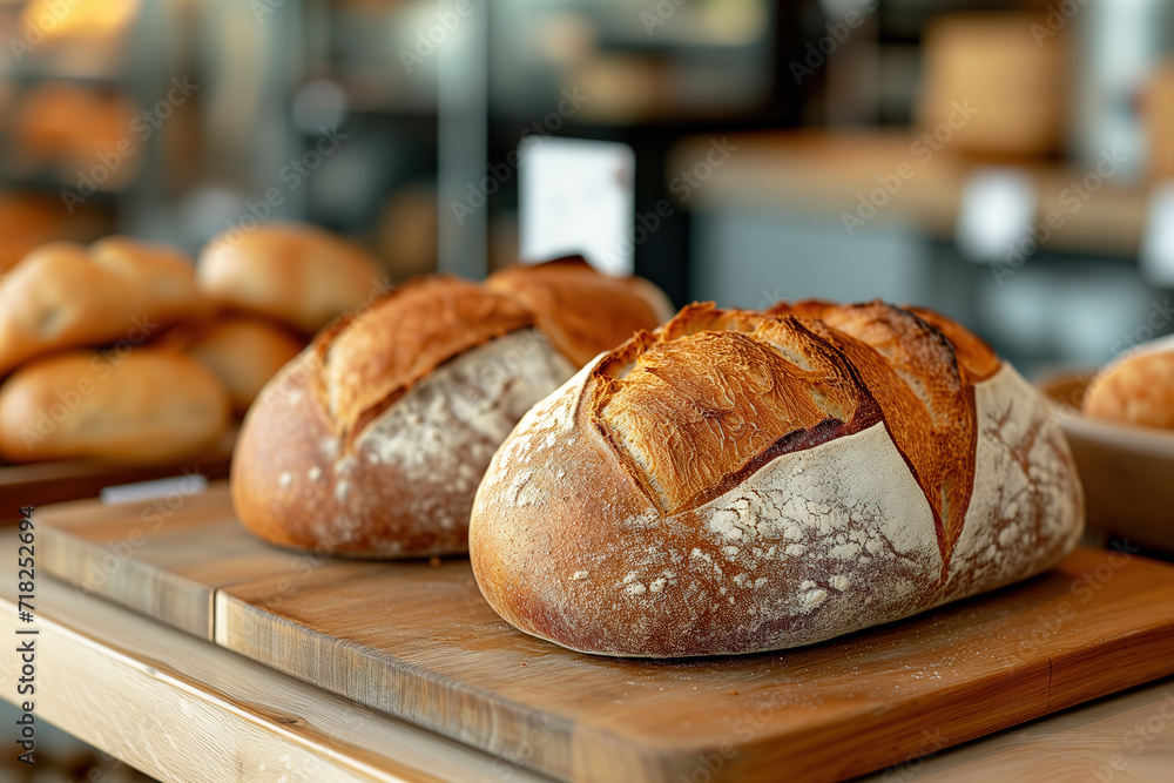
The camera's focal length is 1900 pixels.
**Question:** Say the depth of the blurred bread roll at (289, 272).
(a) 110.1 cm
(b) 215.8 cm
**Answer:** a

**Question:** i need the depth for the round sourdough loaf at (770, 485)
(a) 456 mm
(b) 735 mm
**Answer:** b

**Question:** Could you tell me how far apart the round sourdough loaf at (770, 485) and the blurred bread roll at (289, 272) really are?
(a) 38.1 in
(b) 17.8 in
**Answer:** b

